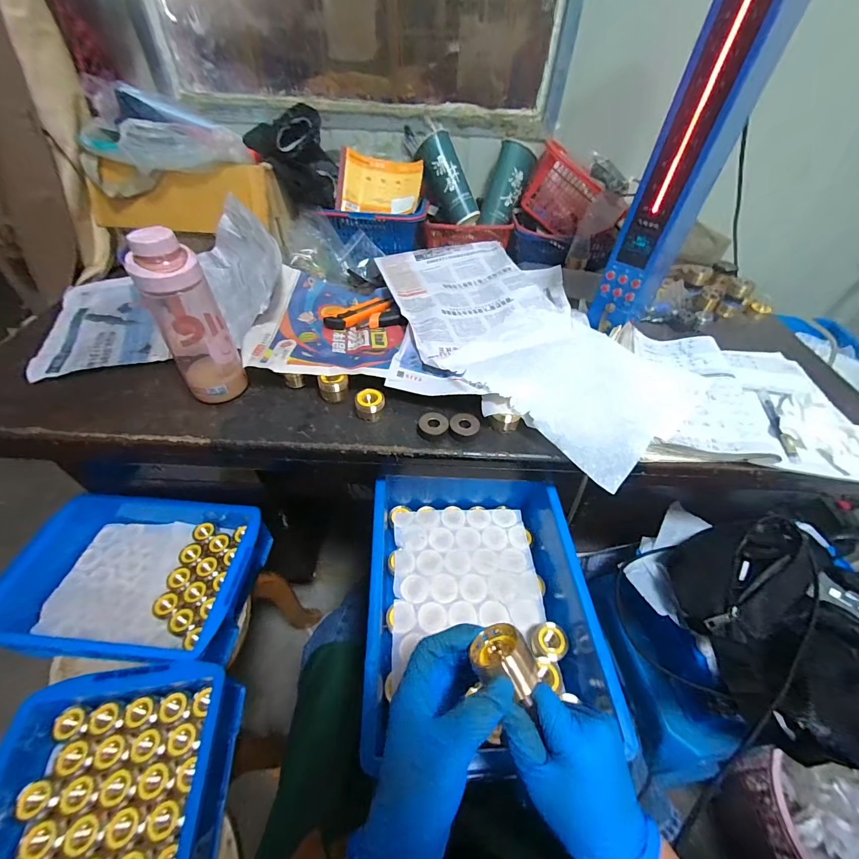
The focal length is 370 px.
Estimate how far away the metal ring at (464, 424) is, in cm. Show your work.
Endpoints: (449, 425), (480, 425)
True span ≈ 4.2 cm
Span in the image = 480 - 449 = 31 px
Distance = focal length · true span / span in the image = 370 · 4.2 / 31 = 50.1 cm
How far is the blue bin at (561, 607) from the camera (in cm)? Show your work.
Endpoints: (377, 481), (375, 775)
True span ≈ 39.5 cm
Span in the image = √((377 - 375)² + (775 - 481)²) = 294 px
Distance = focal length · true span / span in the image = 370 · 39.5 / 294 = 49.7 cm
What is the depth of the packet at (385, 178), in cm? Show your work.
Endpoints: (338, 181), (423, 180)
True span ≈ 17.4 cm
Span in the image = √((423 - 338)² + (181 - 180)²) = 85 px
Distance = focal length · true span / span in the image = 370 · 17.4 / 85 = 75.7 cm
